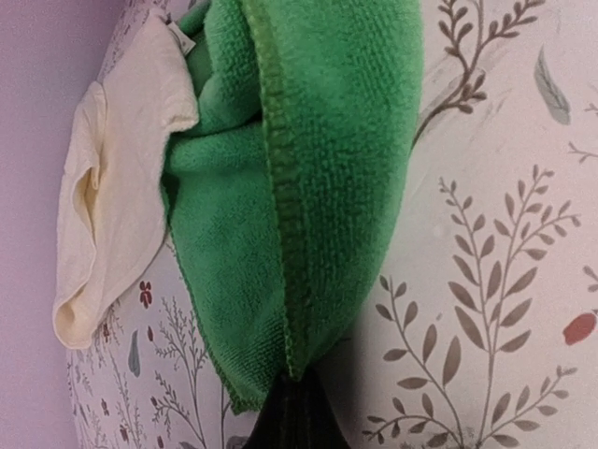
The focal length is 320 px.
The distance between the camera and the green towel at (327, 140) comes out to 0.075 meters.
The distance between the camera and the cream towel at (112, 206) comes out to 0.207 meters.
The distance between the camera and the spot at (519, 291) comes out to 0.064 meters.
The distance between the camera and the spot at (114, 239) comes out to 0.194 meters.
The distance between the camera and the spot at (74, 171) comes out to 0.244 meters.
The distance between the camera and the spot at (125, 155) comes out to 0.206 meters.
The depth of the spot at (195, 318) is 0.135 meters.
